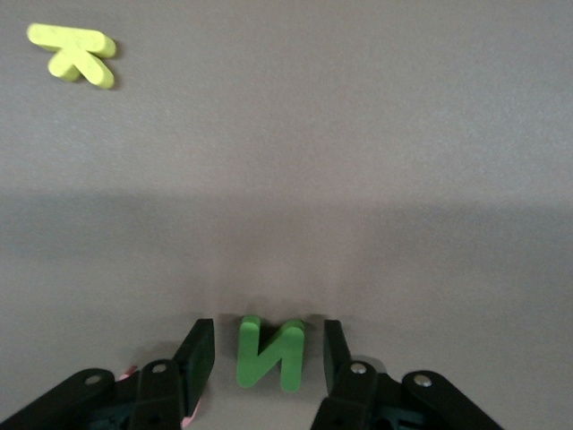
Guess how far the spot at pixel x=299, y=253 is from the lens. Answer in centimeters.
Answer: Approximately 15.8 centimeters.
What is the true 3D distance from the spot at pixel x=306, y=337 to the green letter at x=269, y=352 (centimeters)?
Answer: Approximately 1.9 centimeters.
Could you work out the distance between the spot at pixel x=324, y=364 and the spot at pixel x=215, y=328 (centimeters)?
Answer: Approximately 5.4 centimeters.
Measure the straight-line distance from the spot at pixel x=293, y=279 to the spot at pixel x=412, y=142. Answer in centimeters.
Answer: Approximately 8.0 centimeters.
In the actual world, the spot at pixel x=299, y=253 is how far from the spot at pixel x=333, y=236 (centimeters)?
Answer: Approximately 1.7 centimeters.
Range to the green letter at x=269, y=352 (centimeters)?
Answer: Approximately 15.4 centimeters.
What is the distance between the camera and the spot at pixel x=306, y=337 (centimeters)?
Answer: Approximately 16.2 centimeters.
